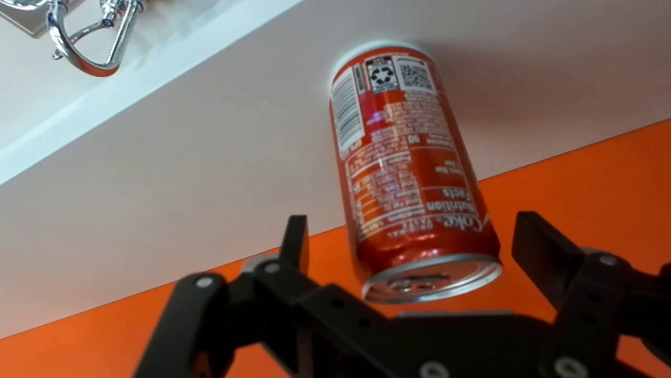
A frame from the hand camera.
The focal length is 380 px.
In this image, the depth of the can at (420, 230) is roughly 12.9 cm.
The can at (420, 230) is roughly 5.2 cm across.
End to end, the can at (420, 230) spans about 11.0 cm.
